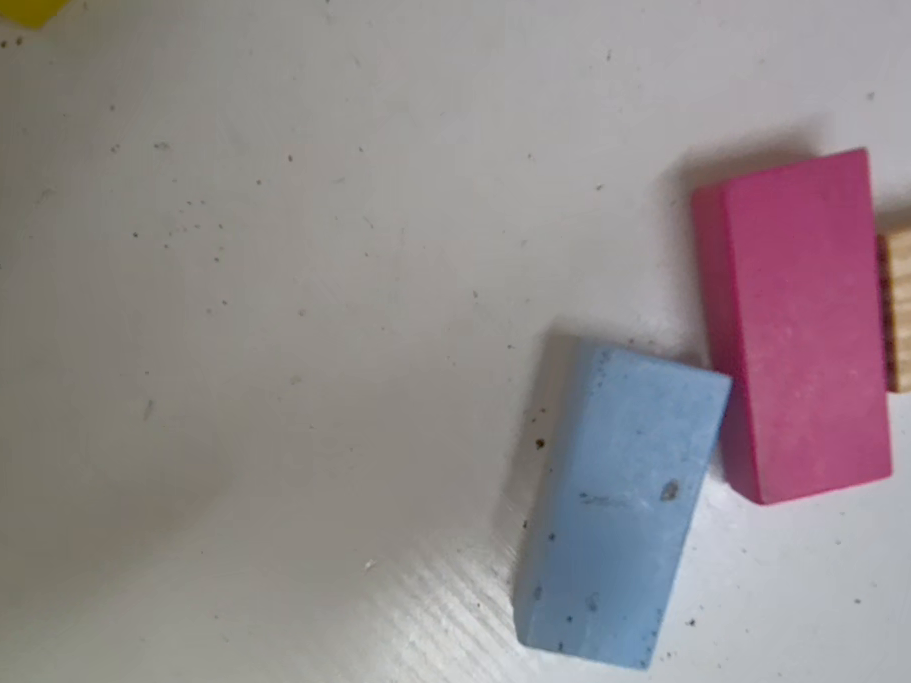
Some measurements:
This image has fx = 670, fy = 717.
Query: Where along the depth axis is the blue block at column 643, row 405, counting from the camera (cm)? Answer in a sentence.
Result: Along the camera's viewing axis, the blue block at column 643, row 405 is 13 centimetres out.
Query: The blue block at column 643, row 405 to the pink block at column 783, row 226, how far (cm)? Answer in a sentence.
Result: The real-world distance between the blue block at column 643, row 405 and the pink block at column 783, row 226 is approximately 4 centimetres.
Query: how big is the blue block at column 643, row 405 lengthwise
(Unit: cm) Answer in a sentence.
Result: A ruler laid along the blue block at column 643, row 405 would read about 6 centimetres.
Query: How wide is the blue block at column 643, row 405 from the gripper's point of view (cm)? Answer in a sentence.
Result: The real width of the blue block at column 643, row 405 is roughly 3 centimetres.
